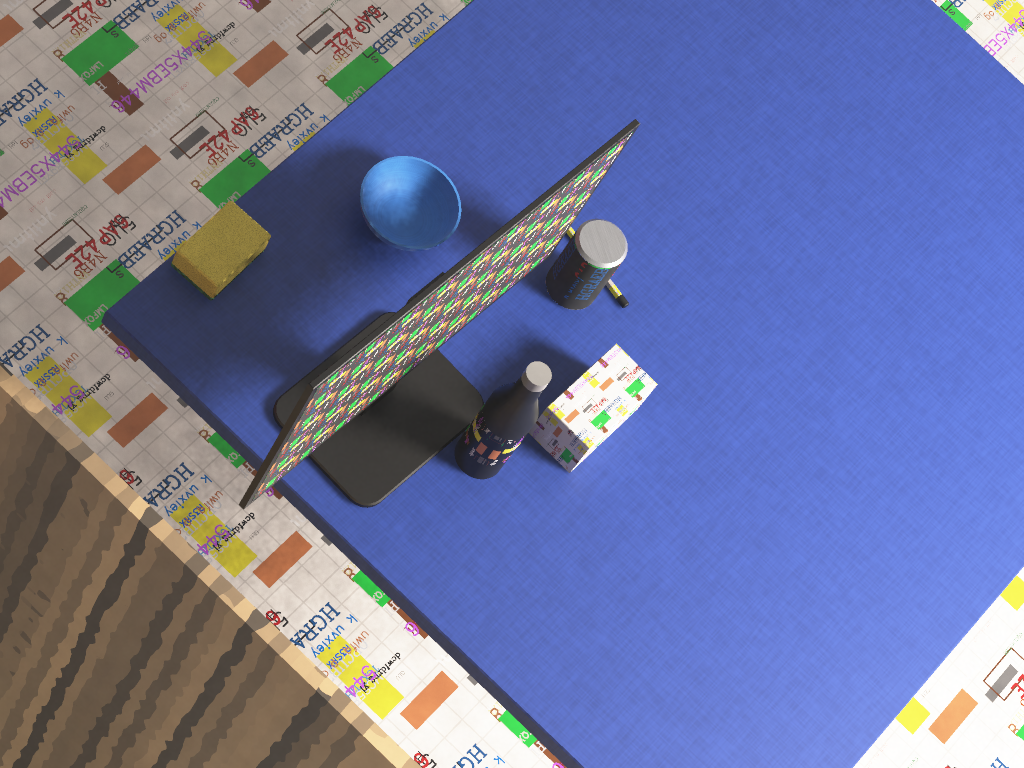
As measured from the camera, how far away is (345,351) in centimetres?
351.0

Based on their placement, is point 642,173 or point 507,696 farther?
point 642,173

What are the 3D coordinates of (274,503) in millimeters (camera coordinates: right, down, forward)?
(-353, 178, 4439)

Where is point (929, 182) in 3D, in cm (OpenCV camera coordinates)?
(54.4, -26.2, 388.7)

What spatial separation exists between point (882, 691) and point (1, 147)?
1.74 meters

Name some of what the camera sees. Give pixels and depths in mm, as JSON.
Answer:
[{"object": "sponge", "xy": [220, 250], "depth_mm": 3483}, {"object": "box", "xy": [592, 408], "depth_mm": 3503}]

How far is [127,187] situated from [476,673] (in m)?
1.45

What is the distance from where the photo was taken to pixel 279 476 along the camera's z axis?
329.3 cm

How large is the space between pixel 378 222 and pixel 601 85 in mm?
382

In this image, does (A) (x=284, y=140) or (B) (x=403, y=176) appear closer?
(B) (x=403, y=176)

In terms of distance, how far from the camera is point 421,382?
3523 mm

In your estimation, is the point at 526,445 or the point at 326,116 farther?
the point at 326,116

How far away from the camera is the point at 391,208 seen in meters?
3.62

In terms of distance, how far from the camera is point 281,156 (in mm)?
4696

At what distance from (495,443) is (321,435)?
229 millimetres

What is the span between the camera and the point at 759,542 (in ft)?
11.75

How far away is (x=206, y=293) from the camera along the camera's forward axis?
3488mm

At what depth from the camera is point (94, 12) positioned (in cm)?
470.4
